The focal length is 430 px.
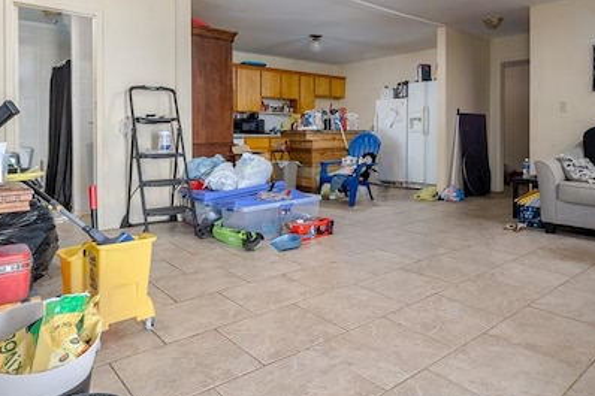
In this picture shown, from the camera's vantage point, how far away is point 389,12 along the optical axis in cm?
504

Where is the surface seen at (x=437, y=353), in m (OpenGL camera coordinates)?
(0.58, -0.64, -1.76)

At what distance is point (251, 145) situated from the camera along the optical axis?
7.09 meters

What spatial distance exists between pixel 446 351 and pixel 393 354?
0.22 m

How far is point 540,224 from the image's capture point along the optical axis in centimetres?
392

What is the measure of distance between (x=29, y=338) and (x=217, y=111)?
398 cm

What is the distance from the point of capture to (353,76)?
8.71m

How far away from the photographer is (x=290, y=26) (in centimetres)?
591

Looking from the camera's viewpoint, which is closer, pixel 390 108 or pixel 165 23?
pixel 165 23

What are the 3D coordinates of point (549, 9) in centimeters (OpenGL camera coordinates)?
(286, 214, -448)

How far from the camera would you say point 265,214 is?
3.82 m

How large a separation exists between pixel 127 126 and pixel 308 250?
91.0 inches

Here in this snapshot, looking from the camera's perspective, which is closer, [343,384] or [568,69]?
[343,384]

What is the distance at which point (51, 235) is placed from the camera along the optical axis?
118 inches

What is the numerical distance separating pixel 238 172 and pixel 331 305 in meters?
2.10

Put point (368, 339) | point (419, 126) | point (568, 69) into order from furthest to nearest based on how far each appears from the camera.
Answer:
1. point (419, 126)
2. point (568, 69)
3. point (368, 339)

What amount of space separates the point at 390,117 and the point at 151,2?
13.7 ft

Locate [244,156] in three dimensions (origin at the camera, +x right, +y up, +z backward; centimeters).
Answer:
(-49, 42, -425)

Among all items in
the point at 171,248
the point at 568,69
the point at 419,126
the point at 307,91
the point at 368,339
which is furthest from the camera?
the point at 307,91

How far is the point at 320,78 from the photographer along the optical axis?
8435mm

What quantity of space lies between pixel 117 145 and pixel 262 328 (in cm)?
303

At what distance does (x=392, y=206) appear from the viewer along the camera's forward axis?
5.36m

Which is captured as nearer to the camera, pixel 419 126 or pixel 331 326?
pixel 331 326
